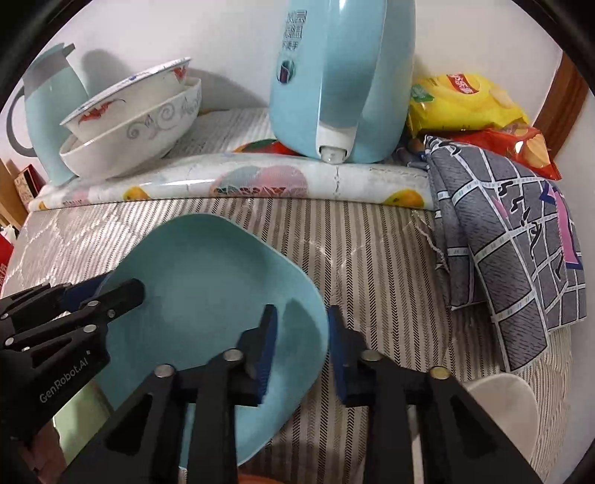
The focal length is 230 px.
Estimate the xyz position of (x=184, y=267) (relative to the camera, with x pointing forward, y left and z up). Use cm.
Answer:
(14.6, 8.3, -1.0)

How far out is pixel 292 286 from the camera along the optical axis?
127 mm

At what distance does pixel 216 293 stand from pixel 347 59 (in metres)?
0.159

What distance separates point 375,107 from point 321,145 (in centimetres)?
5.8

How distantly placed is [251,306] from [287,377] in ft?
0.162

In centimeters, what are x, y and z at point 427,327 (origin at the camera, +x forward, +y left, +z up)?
(13.9, -8.9, -5.2)

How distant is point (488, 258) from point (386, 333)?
3.35 inches

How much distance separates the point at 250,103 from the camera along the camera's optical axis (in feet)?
0.930

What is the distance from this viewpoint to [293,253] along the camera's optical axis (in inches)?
6.45

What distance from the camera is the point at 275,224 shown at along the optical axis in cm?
17.6

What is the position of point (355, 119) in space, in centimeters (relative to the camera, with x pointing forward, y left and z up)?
(14.1, -3.8, 9.6)

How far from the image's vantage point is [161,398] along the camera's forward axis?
5.0 centimetres

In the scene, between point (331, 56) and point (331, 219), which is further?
point (331, 219)

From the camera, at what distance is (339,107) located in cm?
12.3

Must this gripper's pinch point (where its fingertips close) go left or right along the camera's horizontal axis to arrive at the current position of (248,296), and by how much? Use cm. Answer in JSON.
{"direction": "left", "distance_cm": 3.5}

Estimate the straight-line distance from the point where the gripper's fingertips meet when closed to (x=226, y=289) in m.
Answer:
0.053

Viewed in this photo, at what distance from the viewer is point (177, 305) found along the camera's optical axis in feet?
0.449

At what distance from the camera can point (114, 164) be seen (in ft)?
0.499

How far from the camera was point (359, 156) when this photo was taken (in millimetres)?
188

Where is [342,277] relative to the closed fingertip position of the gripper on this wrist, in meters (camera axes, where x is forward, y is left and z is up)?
(0.027, -0.027, 0.020)

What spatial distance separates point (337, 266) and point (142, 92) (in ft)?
0.764

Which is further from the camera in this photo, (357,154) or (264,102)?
(264,102)

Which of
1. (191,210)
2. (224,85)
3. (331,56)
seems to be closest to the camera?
(331,56)

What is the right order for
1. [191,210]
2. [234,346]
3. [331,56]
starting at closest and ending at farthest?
[331,56] → [234,346] → [191,210]

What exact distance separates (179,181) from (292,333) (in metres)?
0.152

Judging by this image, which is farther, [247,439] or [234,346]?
[234,346]

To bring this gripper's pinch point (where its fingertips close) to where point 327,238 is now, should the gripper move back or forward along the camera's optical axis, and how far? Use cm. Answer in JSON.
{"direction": "forward", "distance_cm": 4.2}
